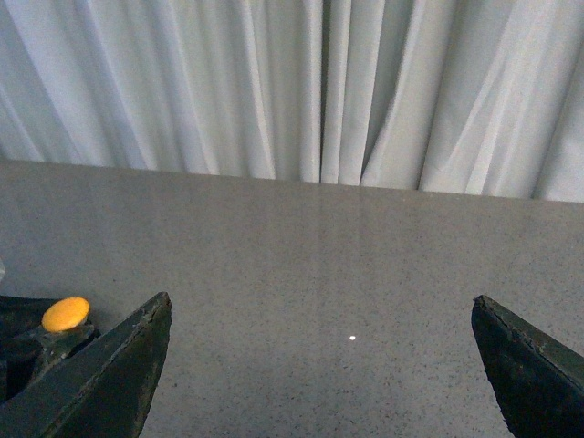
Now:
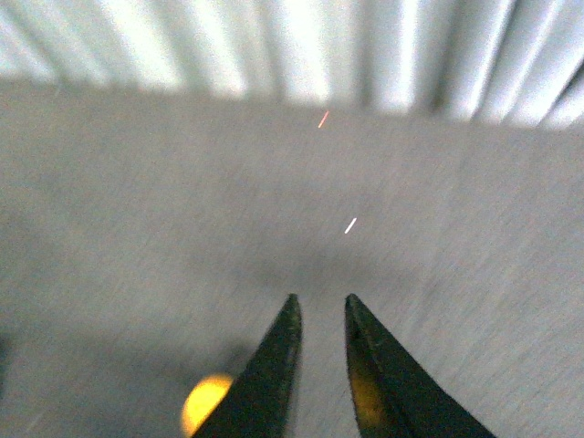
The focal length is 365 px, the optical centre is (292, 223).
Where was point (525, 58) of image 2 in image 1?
[335, 142]
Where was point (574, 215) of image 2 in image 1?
[370, 233]
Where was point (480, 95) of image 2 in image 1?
[318, 169]
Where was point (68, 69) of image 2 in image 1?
[10, 151]
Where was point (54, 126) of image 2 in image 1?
out of view
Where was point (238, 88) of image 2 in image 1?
[151, 167]
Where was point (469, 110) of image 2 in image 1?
[314, 180]
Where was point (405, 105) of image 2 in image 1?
[272, 178]
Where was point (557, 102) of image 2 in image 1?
[364, 172]
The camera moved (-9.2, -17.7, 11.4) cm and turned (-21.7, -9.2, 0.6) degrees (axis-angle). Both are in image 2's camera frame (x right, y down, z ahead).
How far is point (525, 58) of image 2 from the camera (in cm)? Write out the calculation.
Same point in image 1: (335, 142)
Lens distortion: small
Without the rotation = (335, 142) rotated by (21.7, 9.2, -0.6) degrees = (409, -33)
Disparity in x = 409 - 525 = -116 px
Pixels from centre = 409 - 292 = 117 px
Depth = (focal length * move right - pixels from centre * move ahead) / disparity = (365 * (-9.2) - 117 * 11.4) / (-116) = (-3358 - 1333.8) / (-116) = -4691.8 / (-116) = 40.4 cm
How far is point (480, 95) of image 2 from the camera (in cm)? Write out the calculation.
Same point in image 1: (318, 169)
Lens distortion: small
Without the rotation = (318, 169) rotated by (21.7, 9.2, -0.6) degrees = (386, 6)
Disparity in x = 386 - 480 = -94 px
Pixels from centre = 386 - 292 = 94 px
Depth = (focal length * move right - pixels from centre * move ahead) / disparity = (365 * (-9.2) - 94 * 11.4) / (-94) = (-3358 - 1071.6) / (-94) = -4429.6 / (-94) = 47.1 cm
